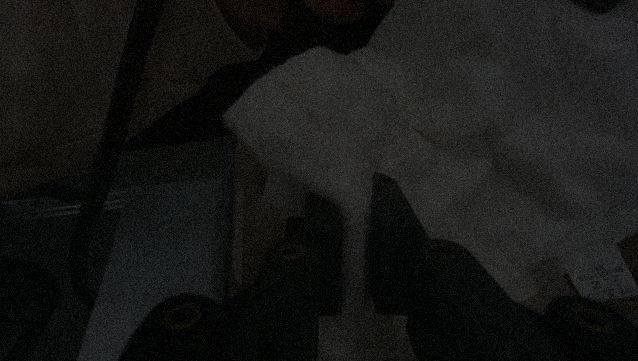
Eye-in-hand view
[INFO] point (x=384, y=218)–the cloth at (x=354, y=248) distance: 1.5 centimetres
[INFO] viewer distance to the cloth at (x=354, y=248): 9.4 centimetres
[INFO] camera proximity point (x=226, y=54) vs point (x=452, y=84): point (x=452, y=84)
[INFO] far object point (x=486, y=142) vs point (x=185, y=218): point (x=185, y=218)
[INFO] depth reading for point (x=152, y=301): 24.4 centimetres
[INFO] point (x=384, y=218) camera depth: 8.5 centimetres
